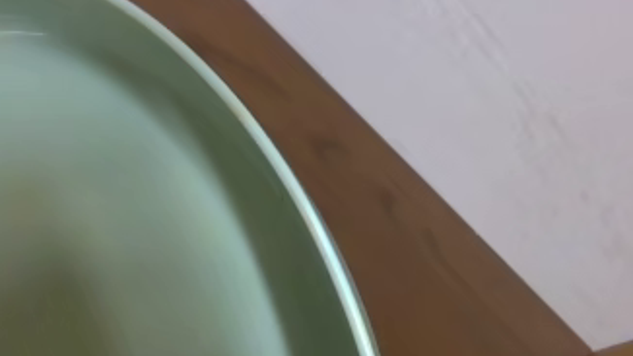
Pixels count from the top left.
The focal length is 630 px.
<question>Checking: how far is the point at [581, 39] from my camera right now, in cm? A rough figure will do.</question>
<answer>About 56 centimeters</answer>
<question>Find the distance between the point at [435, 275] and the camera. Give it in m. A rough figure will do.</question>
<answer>About 0.63 meters</answer>
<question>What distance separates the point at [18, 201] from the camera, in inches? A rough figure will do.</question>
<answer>About 5 inches</answer>
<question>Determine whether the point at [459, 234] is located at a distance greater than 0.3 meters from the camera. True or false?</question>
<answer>True</answer>
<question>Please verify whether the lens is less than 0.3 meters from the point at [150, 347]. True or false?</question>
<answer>True</answer>
